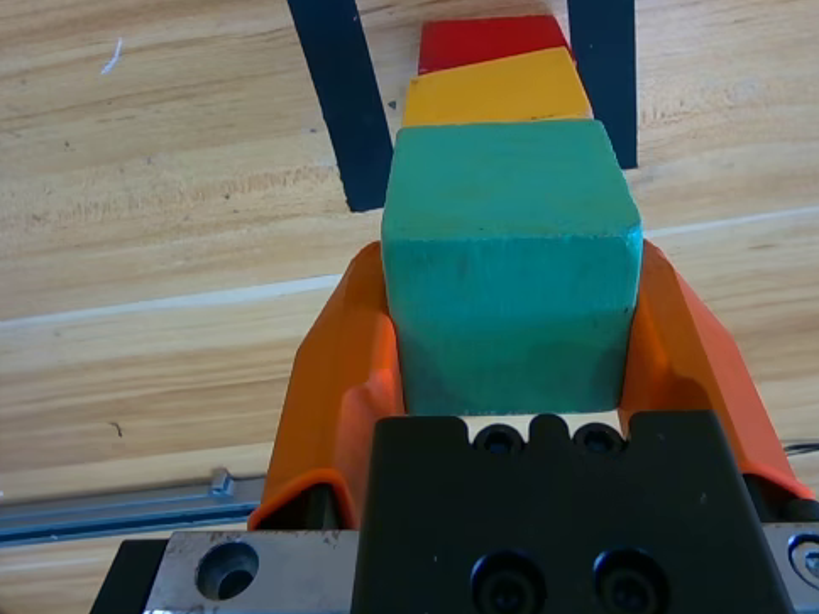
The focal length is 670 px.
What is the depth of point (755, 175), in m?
0.233
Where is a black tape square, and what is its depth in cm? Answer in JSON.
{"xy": [337, 17], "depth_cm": 20.0}
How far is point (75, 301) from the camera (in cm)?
26.2
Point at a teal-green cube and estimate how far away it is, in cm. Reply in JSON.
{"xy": [508, 273], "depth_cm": 10.7}
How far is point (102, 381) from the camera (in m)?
0.288
